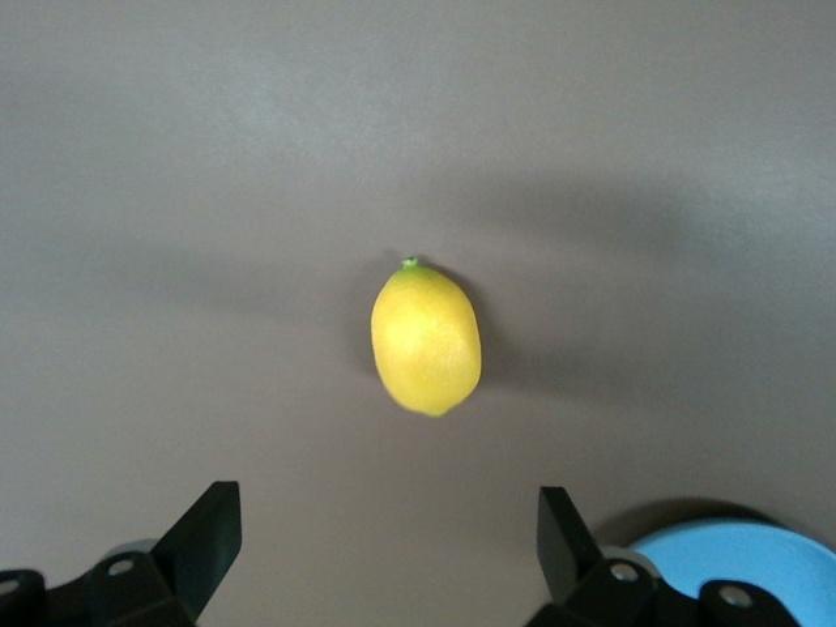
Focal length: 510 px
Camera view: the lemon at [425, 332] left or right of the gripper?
right
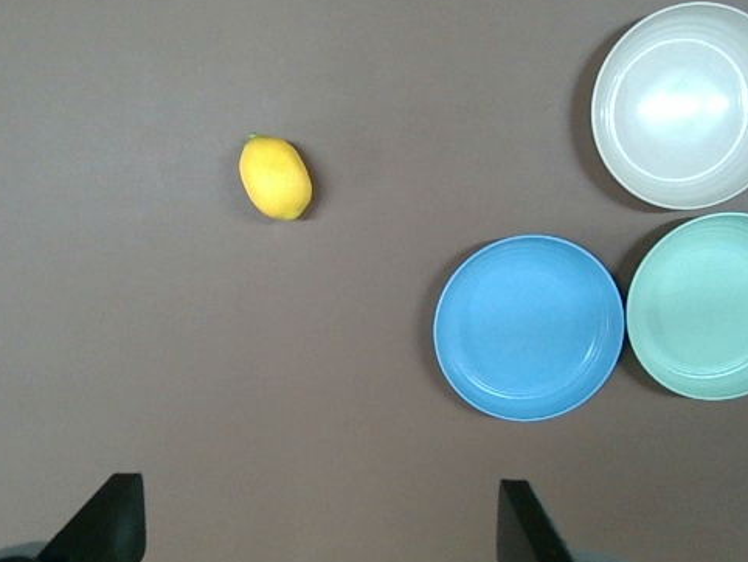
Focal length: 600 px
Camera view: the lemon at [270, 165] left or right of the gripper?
left
